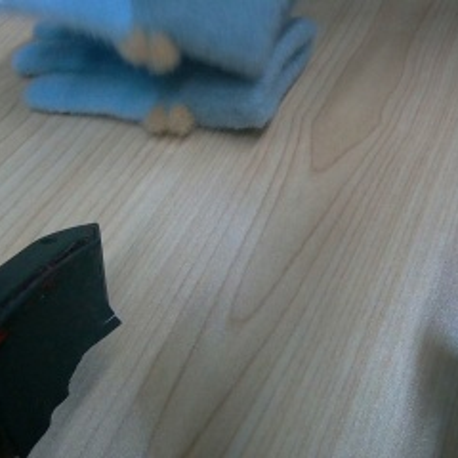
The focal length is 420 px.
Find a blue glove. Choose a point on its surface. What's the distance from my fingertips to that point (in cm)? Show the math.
Where the fingertips would meet: pixel (298, 256), depth ≈ 11.4 cm
Blue glove: pixel (86, 83), depth ≈ 16.4 cm
Forward = object depth - fingertip depth = 16.4 - 11.4 = 5.0 cm
Right of the fingertips ≈ -8.0 cm
Down from the fingertips ≈ -6.6 cm
Distance = √(forward² + right² + down²) = √(5.0² + (-8.0)² + (-6.6)²) = 11.5 cm
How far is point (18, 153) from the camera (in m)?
0.156
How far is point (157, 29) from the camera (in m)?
0.130
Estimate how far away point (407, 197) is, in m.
0.133
